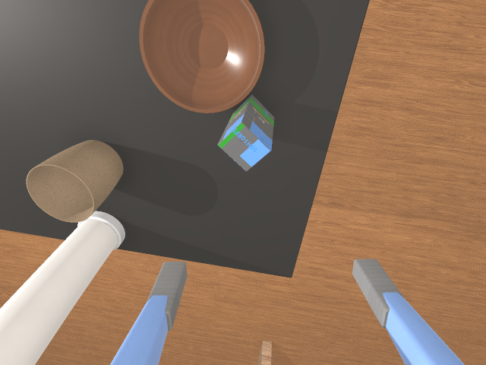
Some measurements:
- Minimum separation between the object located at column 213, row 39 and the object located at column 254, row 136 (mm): 7 millimetres
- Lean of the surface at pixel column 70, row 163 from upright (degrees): 1°
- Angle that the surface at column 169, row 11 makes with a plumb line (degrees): 51°
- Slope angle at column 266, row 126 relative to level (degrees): 90°
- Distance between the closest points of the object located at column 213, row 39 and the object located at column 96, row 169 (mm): 153 millimetres
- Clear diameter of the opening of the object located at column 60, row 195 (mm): 97 millimetres
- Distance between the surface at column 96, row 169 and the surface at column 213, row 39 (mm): 251 millimetres
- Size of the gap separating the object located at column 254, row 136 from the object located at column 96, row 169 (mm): 207 millimetres
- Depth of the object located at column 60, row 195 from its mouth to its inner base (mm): 100 millimetres
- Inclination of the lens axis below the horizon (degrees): 58°
